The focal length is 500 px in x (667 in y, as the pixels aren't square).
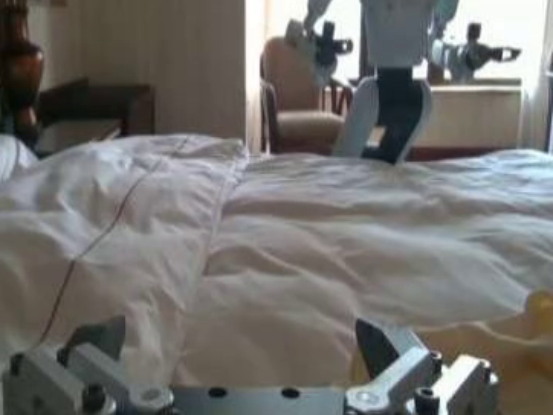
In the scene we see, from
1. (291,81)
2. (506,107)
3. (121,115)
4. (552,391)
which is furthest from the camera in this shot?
(506,107)

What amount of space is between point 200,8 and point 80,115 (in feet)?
3.762

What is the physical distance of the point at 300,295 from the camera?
76.9 centimetres

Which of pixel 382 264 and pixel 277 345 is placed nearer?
pixel 277 345

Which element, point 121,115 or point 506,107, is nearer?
point 121,115

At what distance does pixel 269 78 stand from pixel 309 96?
1.058 ft

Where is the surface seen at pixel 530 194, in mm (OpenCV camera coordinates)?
(612, -27, 1283)

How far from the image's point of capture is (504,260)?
0.933 m

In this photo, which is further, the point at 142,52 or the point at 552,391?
the point at 142,52

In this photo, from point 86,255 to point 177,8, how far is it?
9.105 ft

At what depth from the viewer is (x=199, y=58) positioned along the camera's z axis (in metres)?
3.289

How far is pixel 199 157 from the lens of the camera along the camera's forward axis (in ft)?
4.692

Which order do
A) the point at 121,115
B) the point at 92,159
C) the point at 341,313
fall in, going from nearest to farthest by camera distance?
the point at 341,313
the point at 92,159
the point at 121,115

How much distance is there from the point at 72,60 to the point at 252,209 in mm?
2439

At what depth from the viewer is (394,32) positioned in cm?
179.5

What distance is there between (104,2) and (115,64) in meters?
0.328

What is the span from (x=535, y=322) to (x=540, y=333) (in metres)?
0.011

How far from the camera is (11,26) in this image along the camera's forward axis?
73.68 inches

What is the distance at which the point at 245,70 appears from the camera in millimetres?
3323

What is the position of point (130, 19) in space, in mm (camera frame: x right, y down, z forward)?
(-998, -965, 3228)

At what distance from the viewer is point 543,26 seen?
14.811 ft

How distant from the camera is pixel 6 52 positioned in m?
1.857

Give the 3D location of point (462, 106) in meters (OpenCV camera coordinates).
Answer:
(1.614, -0.682, 4.547)
